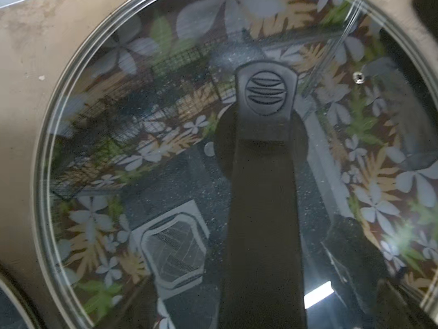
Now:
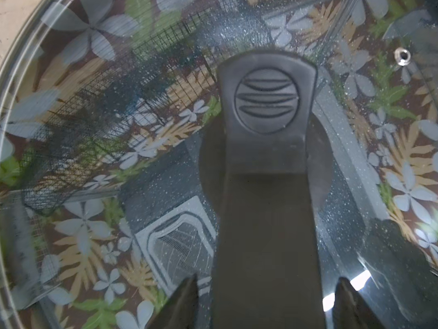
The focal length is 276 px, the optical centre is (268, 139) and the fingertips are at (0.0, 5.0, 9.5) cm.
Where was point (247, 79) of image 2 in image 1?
[253, 78]
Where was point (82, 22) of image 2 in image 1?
[114, 41]
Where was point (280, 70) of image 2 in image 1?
[275, 73]
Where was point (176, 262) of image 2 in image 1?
[166, 256]
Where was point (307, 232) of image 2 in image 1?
[288, 179]
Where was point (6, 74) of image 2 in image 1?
[71, 69]
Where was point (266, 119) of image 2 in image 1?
[264, 105]
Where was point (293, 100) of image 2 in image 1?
[282, 93]
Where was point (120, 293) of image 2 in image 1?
[117, 278]
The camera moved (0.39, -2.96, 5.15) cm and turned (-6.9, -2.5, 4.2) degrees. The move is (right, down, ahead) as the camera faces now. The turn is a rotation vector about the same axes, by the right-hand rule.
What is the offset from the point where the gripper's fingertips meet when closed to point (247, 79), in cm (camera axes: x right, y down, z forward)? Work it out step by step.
Match in image 1: (253, 78)
Lens distortion: small
With the camera's turn undone = (253, 78) rotated by (6.9, 2.5, -4.2) degrees = (259, 43)
Disparity in y = 43 - 79 = -36 px
Pixels from centre = 43 - 139 = -96 px
Depth = (focal length · move down - pixels from centre · move ahead) / disparity = (276 · (-2.96) - (-96) · 5.15) / (-36) = (-816.96 - (-494.4)) / (-36) = -322.56 / (-36) = 9.0 cm
Right of the camera ≈ -0.7 cm
Down from the camera ≈ -1.8 cm
Offset = (right, down, depth) - fingertips = (-0.7, -1.8, 9.0) - (0.0, 5.0, 9.5) = (-0.7, -6.8, -0.5) cm
Would closing now pinch that exact spot? no
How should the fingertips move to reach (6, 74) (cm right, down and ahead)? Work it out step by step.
Match in image 1: (71, 69)
Lens distortion: small
With the camera's turn undone = (71, 69) rotated by (6.9, 2.5, -4.2) degrees = (76, 50)
Disparity in x = 76 - 6 = 70 px
Pixels from centre = 76 - 268 = -192 px
Depth = (focal length · move right - pixels from centre · move ahead) / disparity = (276 · 0.39 - (-192) · 5.15) / 70 = (107.64 - (-988.8)) / 70 = 1096.44 / 70 = 15.7 cm
Right of the camera ≈ -14.9 cm
Down from the camera ≈ -3.5 cm
Offset = (right, down, depth) - fingertips = (-14.9, -3.5, 15.7) - (0.0, 5.0, 9.5) = (-14.9, -8.5, 6.2) cm
Would closing now pinch that exact spot? no
